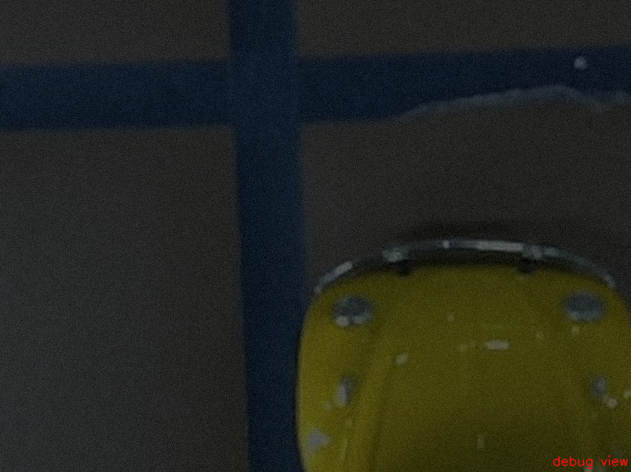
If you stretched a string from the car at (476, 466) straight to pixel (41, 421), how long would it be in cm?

7.3 cm or so.

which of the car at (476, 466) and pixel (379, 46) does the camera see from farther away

Pixel (379, 46) is further away.

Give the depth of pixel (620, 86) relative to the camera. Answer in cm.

It's roughly 16.2 cm from the lens.

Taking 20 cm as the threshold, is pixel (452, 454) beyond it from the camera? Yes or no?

No.

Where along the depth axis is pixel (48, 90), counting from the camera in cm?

It's about 16.9 cm away.

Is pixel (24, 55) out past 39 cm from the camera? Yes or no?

No.

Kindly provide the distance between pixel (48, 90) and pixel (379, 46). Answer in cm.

Somewhere around 5.1 cm.

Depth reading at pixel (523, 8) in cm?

16.2 cm from the camera.

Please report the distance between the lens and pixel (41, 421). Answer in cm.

It's 17.5 cm away.

